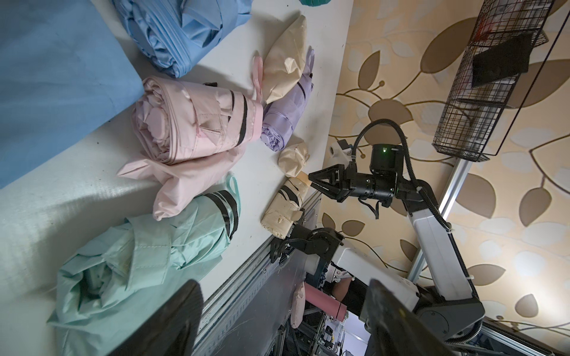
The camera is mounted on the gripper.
What's the spatial distance between the spot at pixel <132, 320> and the spot at pixel <422, 98>? Use cm. Roughly 79.1 cm
What's the spatial distance between the spot at pixel <419, 53> and the spot at pixel <111, 37>? Use cm. Roughly 73.4 cm
What's the spatial distance between the spot at pixel <133, 275> and the spot at pixel <60, 46>? Use cm. Roughly 13.9 cm
What's the range from the camera to the spot at pixel <111, 37>? Use cm. Roughly 11.9 cm
Depth check: is the spot at pixel <491, 268> in front of the spot at pixel <60, 46> from the camera's point of view? No
Which lies at a shorter distance from the camera: the spot at pixel <422, 98> or the spot at pixel <132, 320>? The spot at pixel <132, 320>
How far from the camera would you say the spot at pixel <419, 53> is? Use cm. Roughly 58.5 cm
